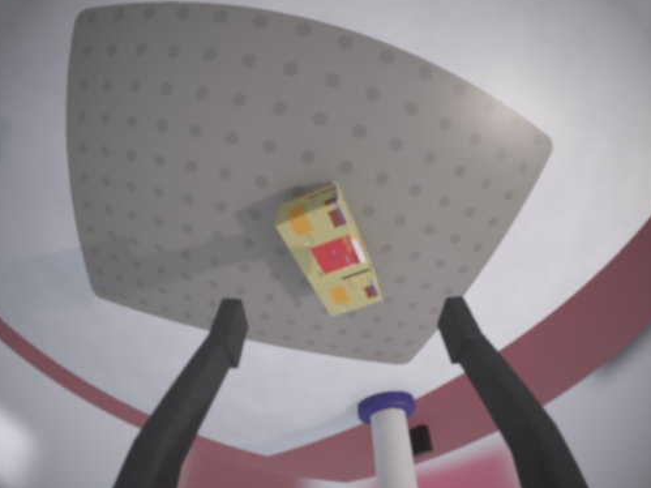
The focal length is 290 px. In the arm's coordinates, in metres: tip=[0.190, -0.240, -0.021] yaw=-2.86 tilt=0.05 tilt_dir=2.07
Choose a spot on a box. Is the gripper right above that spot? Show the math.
Box: pixel (329, 249)
Spot straight below the gripper: (338, 237)
Gap right in the picture ≈ -0.006 m
Gap up in the picture ≈ -0.010 m
Picture right, in the arm's axes = (cos(yaw), sin(yaw)) = (cos(-2.86), sin(-2.86)) = (-0.961, -0.278)
Picture up, in the arm's axes = (-sin(yaw), cos(yaw)) = (0.278, -0.961)
Move = gap right × picture right + gap up × picture up = -0.006 × (-0.961, -0.278) + (-0.010) × (0.278, -0.961) = (0.003, 0.011) m
Target = tip + move = (0.190, -0.240) + (0.003, 0.011) = (0.193, -0.229) m
Length of the move = √(0.003² + 0.011²) = 0.011 m
Lined up (within 0.02 m)? 0.011 < 0.02, so yes
